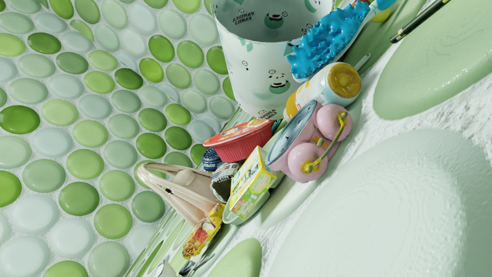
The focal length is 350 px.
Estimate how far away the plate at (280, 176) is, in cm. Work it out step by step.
Edge pixels: (280, 130), (222, 219)
Actual size ~ 20.7 cm
Apparent size = sqrt((280 - 222)**2 + (219 - 130)**2) = 106 px
Distance from the camera = focal length * actual size / apparent size = 350 * 20.7 / 106 = 68.3 cm
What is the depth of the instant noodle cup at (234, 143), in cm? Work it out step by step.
Edge pixels: (207, 147), (273, 120)
Actual size ~ 17.5 cm
Apparent size = sqrt((273 - 207)**2 + (147 - 120)**2) = 71 px
Distance from the camera = focal length * actual size / apparent size = 350 * 17.5 / 71 = 86.3 cm
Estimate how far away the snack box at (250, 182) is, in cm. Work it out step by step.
Edge pixels: (265, 156), (229, 204)
Actual size ~ 10.4 cm
Apparent size = sqrt((265 - 229)**2 + (204 - 156)**2) = 60 px
Distance from the camera = focal length * actual size / apparent size = 350 * 10.4 / 60 = 60.7 cm
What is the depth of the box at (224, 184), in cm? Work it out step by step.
Edge pixels: (239, 161), (223, 203)
Actual size ~ 10.6 cm
Apparent size = sqrt((239 - 223)**2 + (203 - 161)**2) = 45 px
Distance from the camera = focal length * actual size / apparent size = 350 * 10.6 / 45 = 82.4 cm
